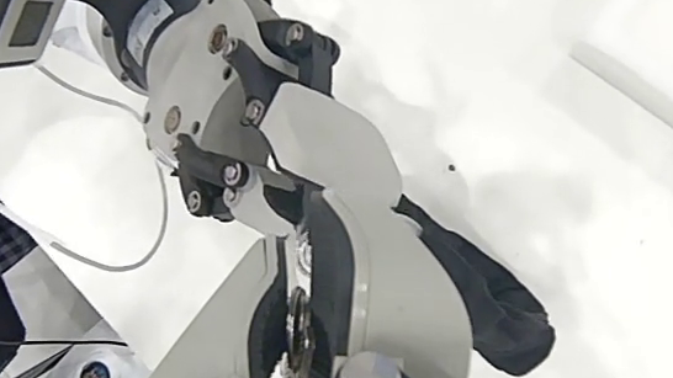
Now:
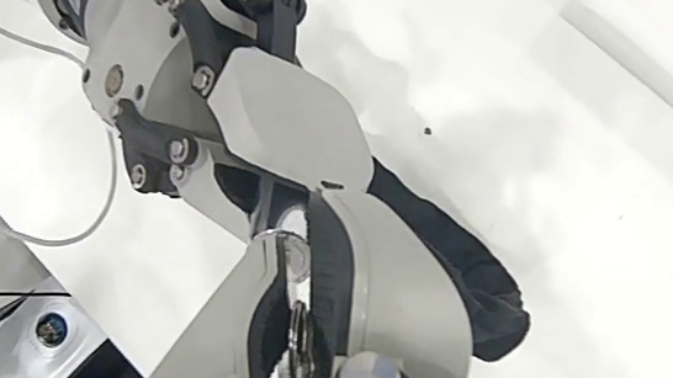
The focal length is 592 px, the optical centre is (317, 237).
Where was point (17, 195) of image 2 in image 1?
[75, 233]
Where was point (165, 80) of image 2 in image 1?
[218, 117]
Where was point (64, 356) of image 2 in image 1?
out of view
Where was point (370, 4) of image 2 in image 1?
[394, 55]
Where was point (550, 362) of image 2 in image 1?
out of view
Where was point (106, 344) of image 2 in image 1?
out of view
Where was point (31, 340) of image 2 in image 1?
out of view
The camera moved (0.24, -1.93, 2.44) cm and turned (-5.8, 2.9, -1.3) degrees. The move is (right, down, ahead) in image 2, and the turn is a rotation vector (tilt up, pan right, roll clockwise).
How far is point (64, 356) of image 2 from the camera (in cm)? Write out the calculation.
Match in image 1: out of view, so can't triangulate
Estimated depth: about 78.8 cm
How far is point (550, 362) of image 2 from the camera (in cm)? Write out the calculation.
Match in image 1: out of view, so can't triangulate
Estimated depth: about 39.7 cm
